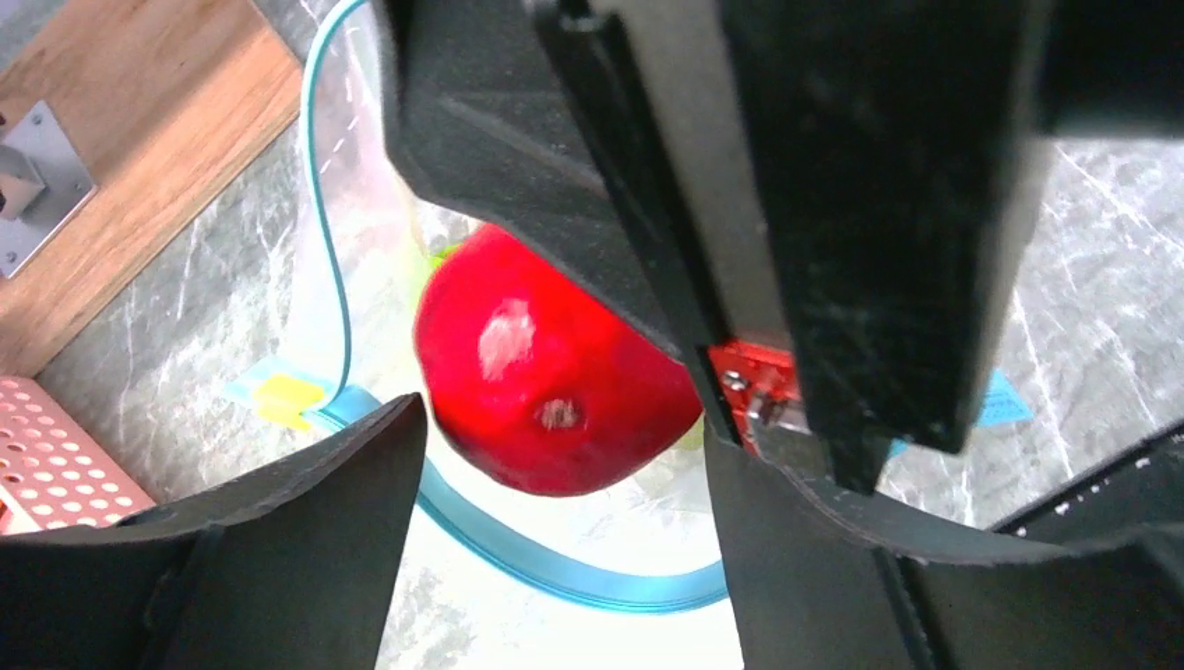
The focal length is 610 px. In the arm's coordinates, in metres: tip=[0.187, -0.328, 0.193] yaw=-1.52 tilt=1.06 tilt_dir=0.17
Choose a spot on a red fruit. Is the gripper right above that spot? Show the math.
Red fruit: at (553, 369)
Spot straight below the gripper: (565, 409)
Error right in the picture ≈ 0.004 m
Error up in the picture ≈ 0.007 m
Picture right, in the arm's axes = (cos(yaw), sin(yaw)) = (cos(-1.52), sin(-1.52)) = (0.051, -0.999)
Picture up, in the arm's axes = (-sin(yaw), cos(yaw)) = (0.999, 0.051)
Move = error right * picture right + error up * picture up = 0.004 * (0.051, -0.999) + 0.007 * (0.999, 0.051) = (0.007, -0.004) m
Goal = tip + move = (0.187, -0.328) + (0.007, -0.004) = (0.194, -0.332) m
Length of the move = sqrt(0.007^2 + (-0.004)^2) = 0.008 m
Lined up (within 0.02 m)? 0.008 < 0.02, so yes
